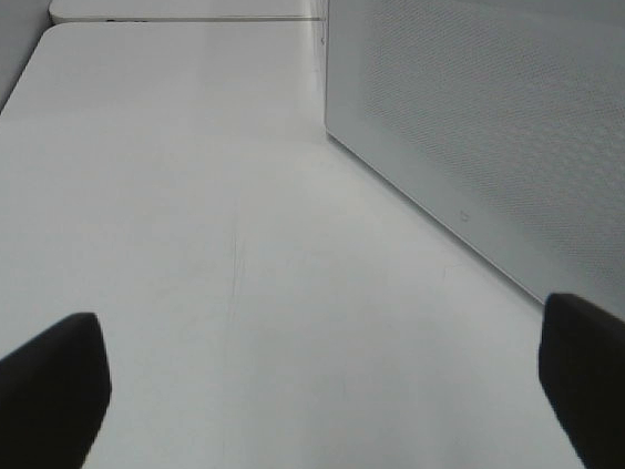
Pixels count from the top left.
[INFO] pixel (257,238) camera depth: 478 mm
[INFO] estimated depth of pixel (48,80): 631 mm
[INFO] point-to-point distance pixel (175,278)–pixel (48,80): 335 mm
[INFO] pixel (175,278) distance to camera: 454 mm
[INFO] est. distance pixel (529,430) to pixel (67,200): 428 mm
